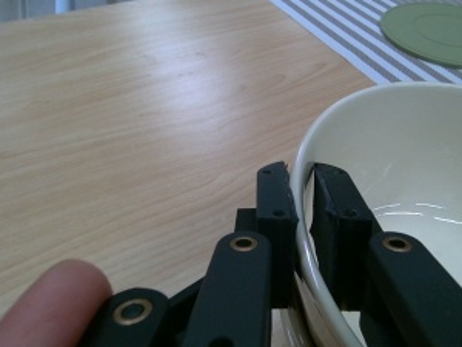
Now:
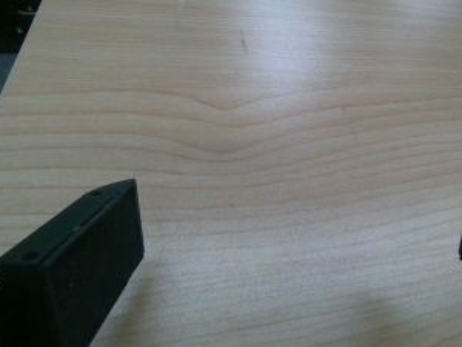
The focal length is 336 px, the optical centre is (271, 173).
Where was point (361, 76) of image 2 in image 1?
out of view
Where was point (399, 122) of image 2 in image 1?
[7, 287]
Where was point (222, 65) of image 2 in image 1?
out of view
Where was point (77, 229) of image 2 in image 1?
on the gripper
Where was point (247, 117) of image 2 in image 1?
out of view
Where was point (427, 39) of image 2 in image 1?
[80, 173]
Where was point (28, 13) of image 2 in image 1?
out of view
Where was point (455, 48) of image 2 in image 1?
[104, 174]
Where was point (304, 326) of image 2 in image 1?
out of view
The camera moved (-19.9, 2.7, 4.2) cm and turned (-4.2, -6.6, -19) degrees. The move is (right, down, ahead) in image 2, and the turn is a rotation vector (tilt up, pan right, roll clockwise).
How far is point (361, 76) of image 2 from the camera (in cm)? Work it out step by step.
Match in image 1: out of view, so can't triangulate
Estimated depth ≈ 17.9 cm
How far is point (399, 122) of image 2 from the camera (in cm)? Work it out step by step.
Match in image 1: (7, 287)
Lens distortion: small
With the camera's turn undone = (7, 287) rotated by (4.2, 6.6, 19) degrees = (51, 176)
Parallax in x = 51 - 399 = -348 px
Pixels from centre = 51 - 271 = -220 px
Depth = (focal length × move right - pixels from centre × move ahead) / parallax = (336 × (-19.9) - (-220) × 4.2) / (-348) = (-6686.4 - (-924)) / (-348) = -5762.4 / (-348) = 16.6 cm
